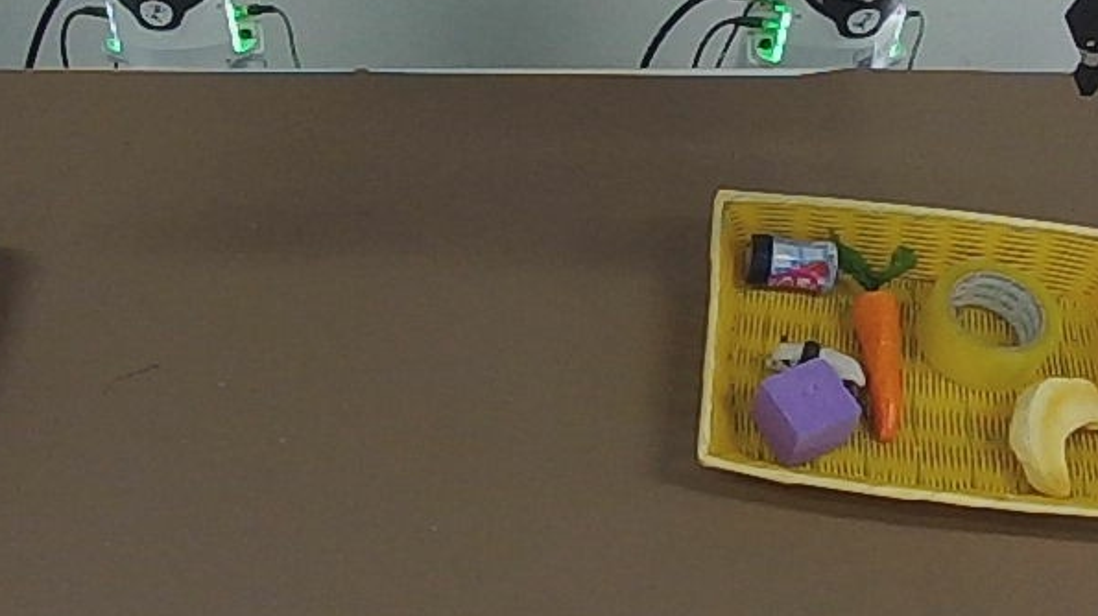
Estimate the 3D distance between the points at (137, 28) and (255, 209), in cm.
34.5
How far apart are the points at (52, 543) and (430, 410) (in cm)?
32.8
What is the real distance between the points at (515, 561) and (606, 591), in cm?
7.6
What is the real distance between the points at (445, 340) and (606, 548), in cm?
24.3
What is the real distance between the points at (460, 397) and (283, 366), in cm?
16.3
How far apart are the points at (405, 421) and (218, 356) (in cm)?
18.4
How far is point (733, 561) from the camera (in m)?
0.919
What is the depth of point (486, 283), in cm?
108.2
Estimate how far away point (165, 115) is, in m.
1.209
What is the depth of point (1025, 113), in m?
1.212
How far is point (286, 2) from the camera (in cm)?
195.2
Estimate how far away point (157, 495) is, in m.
0.948
